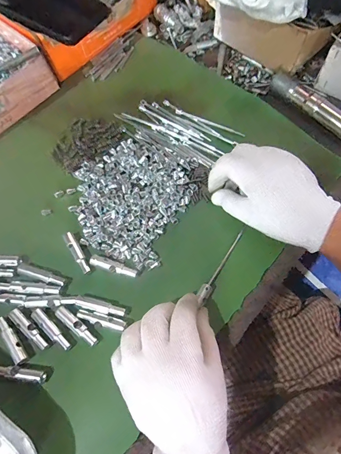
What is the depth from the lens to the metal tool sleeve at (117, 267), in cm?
32.9
